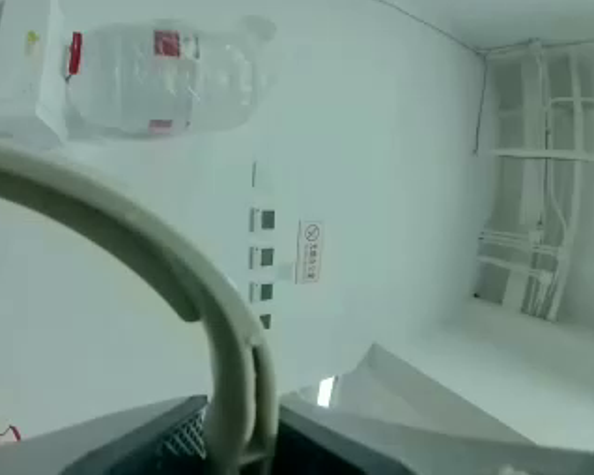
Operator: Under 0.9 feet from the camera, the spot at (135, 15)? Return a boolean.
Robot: false
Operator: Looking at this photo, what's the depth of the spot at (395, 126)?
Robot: about 3.9 feet
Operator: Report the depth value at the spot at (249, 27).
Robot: about 1.8 feet
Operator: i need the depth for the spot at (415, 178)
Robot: about 4.4 feet
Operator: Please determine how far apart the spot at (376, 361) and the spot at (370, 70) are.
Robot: about 4.5 feet
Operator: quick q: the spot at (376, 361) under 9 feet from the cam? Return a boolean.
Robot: true
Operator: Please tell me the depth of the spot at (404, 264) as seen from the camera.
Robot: about 4.5 feet
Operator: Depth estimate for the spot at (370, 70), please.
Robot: about 3.6 feet
